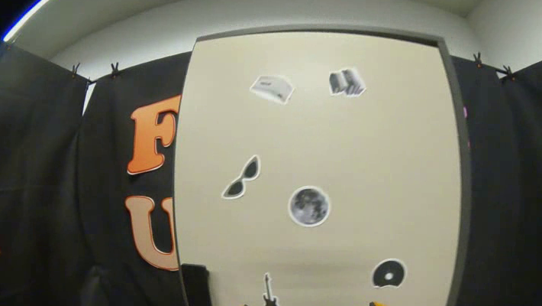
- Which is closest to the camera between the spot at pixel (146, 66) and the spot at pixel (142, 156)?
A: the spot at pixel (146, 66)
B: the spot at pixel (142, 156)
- B: the spot at pixel (142, 156)
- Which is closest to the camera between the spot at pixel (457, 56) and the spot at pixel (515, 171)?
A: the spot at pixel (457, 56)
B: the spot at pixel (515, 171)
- B: the spot at pixel (515, 171)
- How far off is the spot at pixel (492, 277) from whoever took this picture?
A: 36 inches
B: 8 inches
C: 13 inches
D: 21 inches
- D: 21 inches
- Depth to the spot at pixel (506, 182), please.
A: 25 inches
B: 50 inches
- A: 25 inches
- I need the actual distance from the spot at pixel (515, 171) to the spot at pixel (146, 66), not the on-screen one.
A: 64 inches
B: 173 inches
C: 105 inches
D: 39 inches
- A: 64 inches
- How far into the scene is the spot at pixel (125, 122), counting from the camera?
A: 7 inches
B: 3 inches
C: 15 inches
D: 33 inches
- D: 33 inches
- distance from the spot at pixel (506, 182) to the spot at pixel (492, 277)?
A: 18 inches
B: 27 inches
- A: 18 inches
